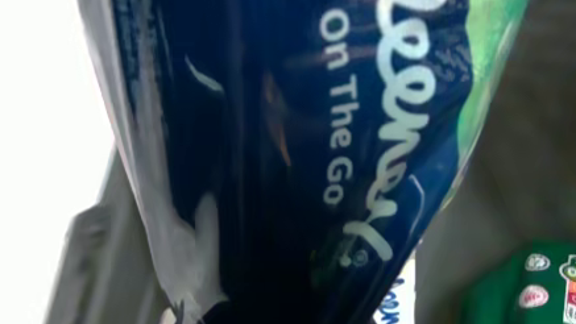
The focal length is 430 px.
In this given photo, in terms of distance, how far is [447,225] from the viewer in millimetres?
328

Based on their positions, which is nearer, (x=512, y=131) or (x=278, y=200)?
(x=278, y=200)

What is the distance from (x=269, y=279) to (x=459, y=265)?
0.955ft

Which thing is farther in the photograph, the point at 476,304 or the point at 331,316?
the point at 476,304

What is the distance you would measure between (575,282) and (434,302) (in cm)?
11.8

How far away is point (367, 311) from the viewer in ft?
0.229

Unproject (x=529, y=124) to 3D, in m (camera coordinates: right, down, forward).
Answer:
(0.170, -0.027, 0.303)

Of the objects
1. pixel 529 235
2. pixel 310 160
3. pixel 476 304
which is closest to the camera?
pixel 310 160

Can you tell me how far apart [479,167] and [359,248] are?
0.286 metres

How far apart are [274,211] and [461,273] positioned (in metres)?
0.295

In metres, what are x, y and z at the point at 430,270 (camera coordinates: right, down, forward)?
(0.108, 0.083, 0.330)

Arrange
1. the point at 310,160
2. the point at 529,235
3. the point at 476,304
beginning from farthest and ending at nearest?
the point at 529,235 > the point at 476,304 > the point at 310,160

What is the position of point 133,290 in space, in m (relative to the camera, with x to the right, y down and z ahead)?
(-0.060, 0.050, 0.165)

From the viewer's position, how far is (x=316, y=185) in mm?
61

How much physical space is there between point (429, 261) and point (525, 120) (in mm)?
125

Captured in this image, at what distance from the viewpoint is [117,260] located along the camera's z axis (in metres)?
0.161

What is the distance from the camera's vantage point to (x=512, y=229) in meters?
0.301

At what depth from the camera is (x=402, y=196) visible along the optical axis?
66mm

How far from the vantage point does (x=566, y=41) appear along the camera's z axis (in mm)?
295

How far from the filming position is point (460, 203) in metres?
0.324

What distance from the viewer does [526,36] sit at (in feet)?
1.019

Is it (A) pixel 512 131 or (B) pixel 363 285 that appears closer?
(B) pixel 363 285
